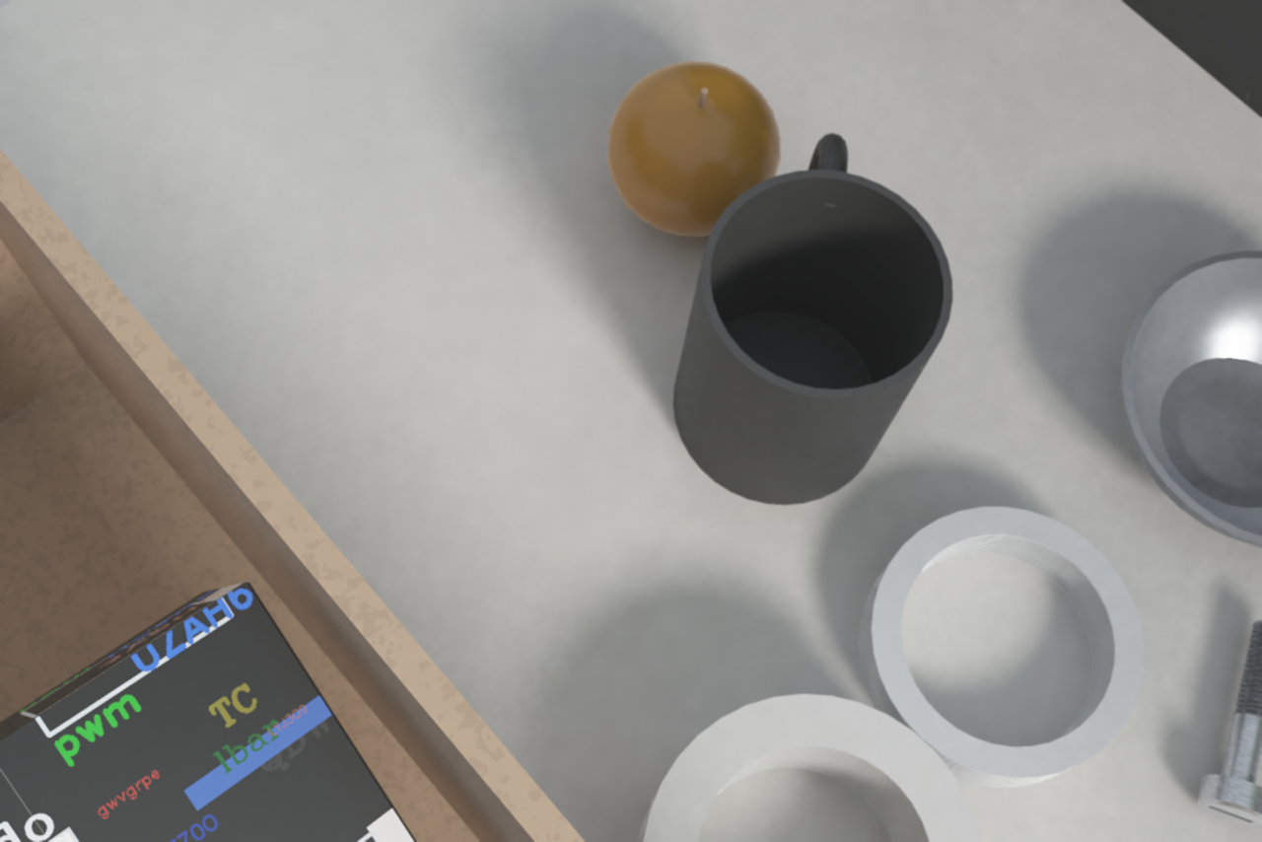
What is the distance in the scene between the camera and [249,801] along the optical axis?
364mm

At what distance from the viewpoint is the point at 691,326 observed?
0.525 metres

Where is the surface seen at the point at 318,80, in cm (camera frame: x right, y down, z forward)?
(-12.8, -14.0, 63.8)

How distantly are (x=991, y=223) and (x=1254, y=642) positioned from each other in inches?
7.58

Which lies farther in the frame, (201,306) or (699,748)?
(201,306)

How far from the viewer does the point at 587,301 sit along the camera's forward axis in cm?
60.9

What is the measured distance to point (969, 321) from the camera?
615 mm

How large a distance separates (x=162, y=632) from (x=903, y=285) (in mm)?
283

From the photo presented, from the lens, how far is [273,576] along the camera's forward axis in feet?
1.594

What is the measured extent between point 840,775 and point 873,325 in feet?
0.539

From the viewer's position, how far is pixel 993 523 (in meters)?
0.560

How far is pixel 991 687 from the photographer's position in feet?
1.847

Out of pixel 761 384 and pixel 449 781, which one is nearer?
pixel 449 781

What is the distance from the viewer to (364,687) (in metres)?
0.482

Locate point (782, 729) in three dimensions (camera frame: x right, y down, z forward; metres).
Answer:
(0.049, 0.100, 0.505)

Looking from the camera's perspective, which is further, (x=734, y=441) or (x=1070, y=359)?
(x=1070, y=359)

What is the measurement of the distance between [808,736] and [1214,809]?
154 millimetres
